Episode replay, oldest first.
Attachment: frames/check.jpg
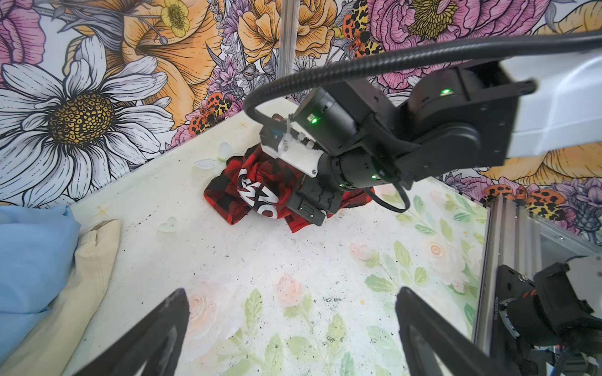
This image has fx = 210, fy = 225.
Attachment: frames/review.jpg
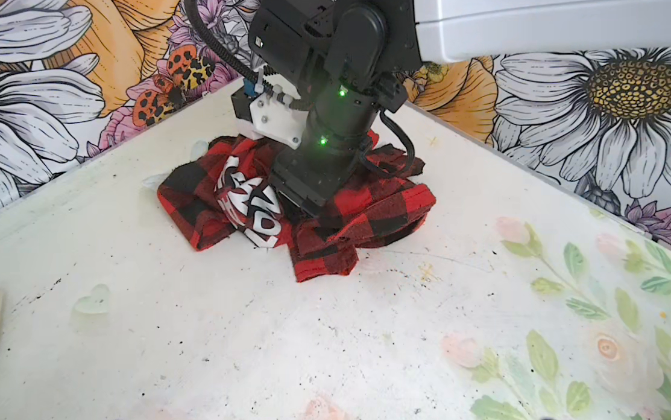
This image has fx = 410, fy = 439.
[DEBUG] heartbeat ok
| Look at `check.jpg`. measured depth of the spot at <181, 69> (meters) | 0.481 |
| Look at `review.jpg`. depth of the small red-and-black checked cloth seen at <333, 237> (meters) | 0.440 |
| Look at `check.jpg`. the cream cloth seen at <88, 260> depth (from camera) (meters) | 0.333 |
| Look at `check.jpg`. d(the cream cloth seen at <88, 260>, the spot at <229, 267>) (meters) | 0.216 |
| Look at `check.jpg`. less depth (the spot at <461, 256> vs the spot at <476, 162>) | spot at <476, 162> |
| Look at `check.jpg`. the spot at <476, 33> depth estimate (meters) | 0.430 |
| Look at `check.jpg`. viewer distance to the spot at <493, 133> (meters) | 0.153 |
